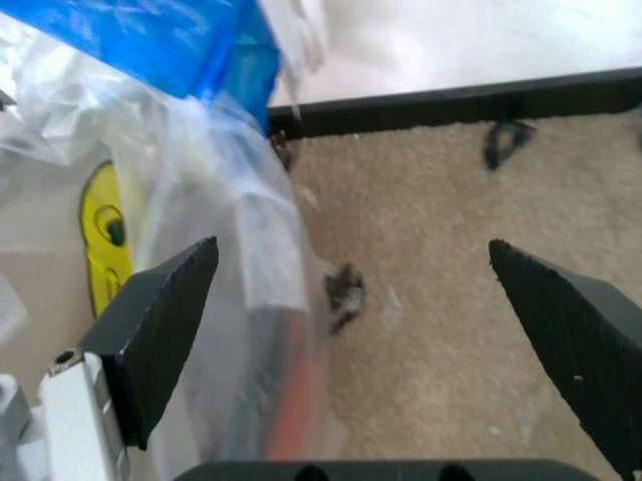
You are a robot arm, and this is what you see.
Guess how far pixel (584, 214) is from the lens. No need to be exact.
39 centimeters
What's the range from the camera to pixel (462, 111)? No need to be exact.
43 centimeters
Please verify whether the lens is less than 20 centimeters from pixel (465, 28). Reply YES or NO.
NO
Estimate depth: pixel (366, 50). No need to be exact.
37 centimeters
